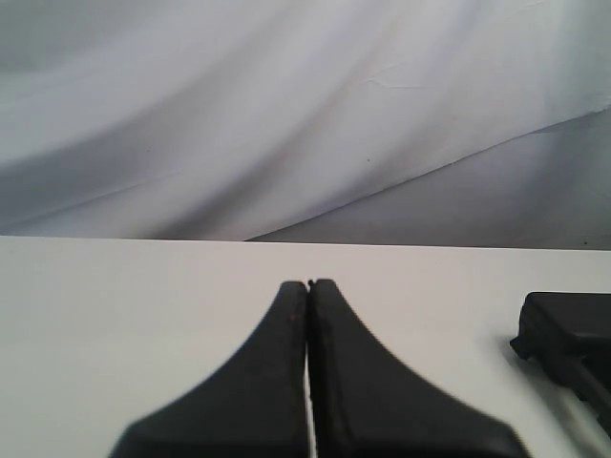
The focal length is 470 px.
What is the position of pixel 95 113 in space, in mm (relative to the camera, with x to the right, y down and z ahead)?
(-367, -168, 836)

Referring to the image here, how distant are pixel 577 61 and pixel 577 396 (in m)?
0.690

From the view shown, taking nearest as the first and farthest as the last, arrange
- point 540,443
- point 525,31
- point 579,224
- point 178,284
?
point 540,443 < point 178,284 < point 525,31 < point 579,224

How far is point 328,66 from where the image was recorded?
84.2 cm

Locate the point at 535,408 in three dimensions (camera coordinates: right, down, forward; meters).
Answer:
(0.200, 0.174, 0.411)

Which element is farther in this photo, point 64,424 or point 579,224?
point 579,224

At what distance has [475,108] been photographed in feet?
2.944

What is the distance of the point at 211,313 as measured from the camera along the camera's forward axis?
0.529 m

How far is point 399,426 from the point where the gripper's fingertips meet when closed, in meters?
0.065

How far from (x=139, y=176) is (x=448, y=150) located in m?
0.596

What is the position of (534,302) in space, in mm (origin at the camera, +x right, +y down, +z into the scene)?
(227, 94, 467)

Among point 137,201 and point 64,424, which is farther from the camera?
point 137,201

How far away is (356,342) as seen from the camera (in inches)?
3.36

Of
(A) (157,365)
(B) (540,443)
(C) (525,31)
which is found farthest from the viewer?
(C) (525,31)

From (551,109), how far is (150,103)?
2.456ft

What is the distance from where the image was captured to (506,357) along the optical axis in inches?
18.75

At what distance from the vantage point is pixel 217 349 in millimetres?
470

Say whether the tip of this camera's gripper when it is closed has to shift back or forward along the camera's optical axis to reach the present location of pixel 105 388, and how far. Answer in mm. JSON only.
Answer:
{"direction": "forward", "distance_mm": 297}

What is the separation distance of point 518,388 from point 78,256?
559mm

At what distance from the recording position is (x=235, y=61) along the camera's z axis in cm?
82.6

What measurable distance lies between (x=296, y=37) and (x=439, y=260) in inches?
17.75

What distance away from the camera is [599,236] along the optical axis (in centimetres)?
102.0

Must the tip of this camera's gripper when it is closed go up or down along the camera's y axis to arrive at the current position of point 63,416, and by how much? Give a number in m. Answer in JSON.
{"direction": "down", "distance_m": 0.138}

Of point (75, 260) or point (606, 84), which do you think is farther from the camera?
point (606, 84)

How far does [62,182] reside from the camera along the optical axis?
876 mm

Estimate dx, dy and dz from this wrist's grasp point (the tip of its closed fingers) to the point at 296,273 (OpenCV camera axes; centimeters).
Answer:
(-1.1, 5.5, 50.3)

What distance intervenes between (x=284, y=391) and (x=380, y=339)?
1.477ft
